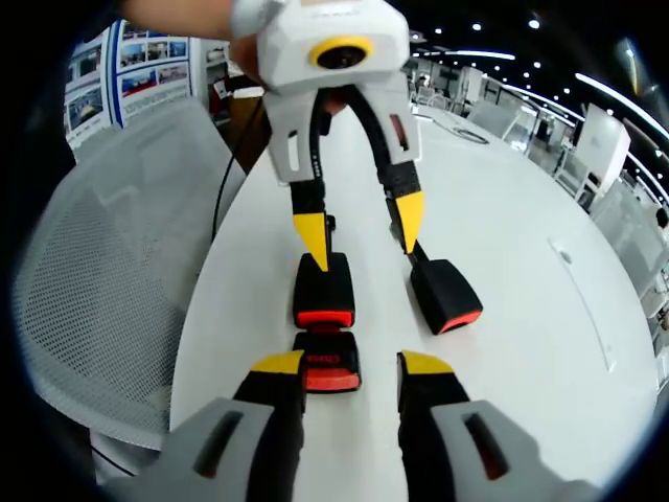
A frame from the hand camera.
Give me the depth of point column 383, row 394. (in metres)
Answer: Maybe 0.146 m.
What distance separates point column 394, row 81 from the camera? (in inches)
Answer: I'd say 4.3 in.
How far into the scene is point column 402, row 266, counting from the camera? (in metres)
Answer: Looks like 0.235 m.
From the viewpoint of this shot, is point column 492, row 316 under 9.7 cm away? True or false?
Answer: false
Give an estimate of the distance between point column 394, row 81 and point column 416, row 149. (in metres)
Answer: Roughly 0.050 m.
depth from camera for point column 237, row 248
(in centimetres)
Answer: 24.3 cm from the camera.
